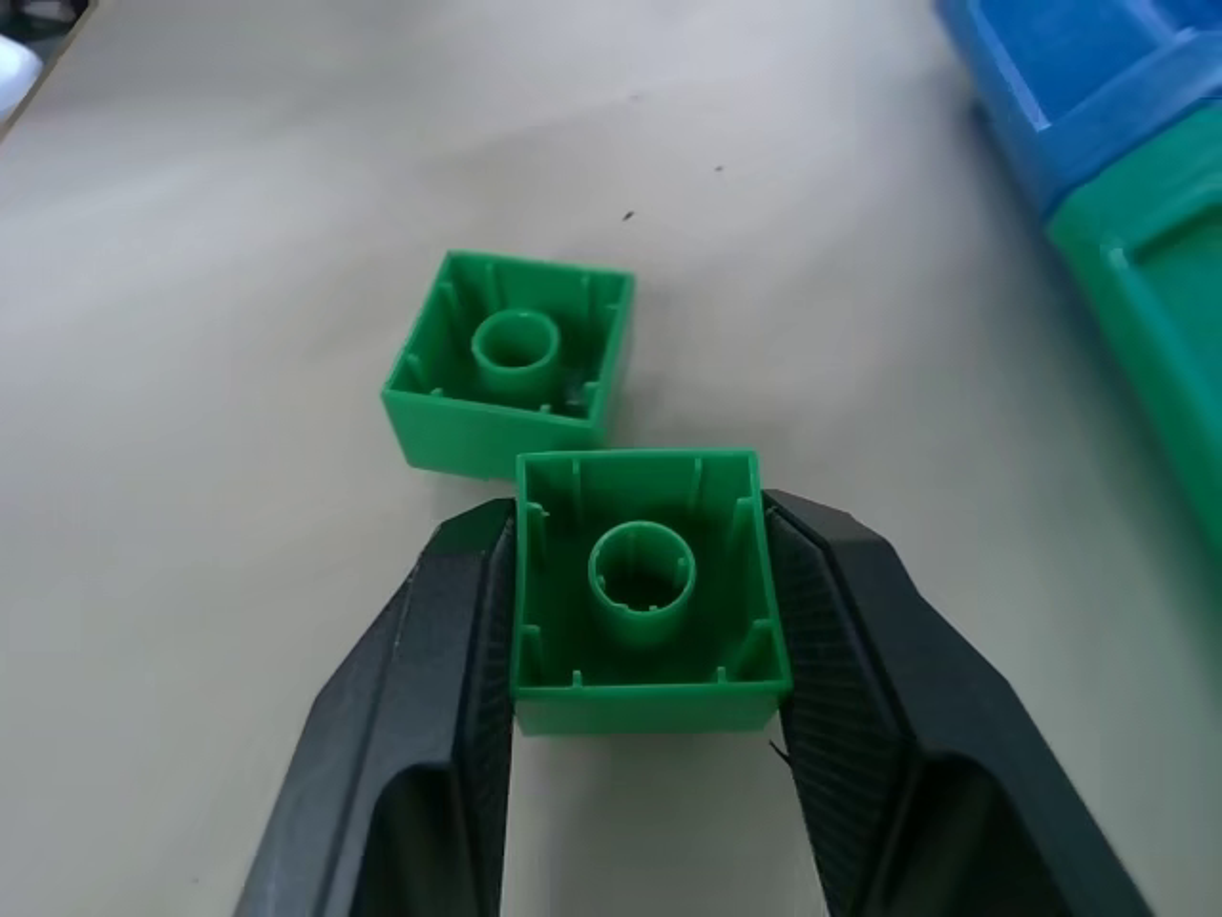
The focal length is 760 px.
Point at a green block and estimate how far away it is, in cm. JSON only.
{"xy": [646, 621], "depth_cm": 8.6}
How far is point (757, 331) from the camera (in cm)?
15.1
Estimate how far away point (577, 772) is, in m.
0.10
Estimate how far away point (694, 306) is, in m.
0.16
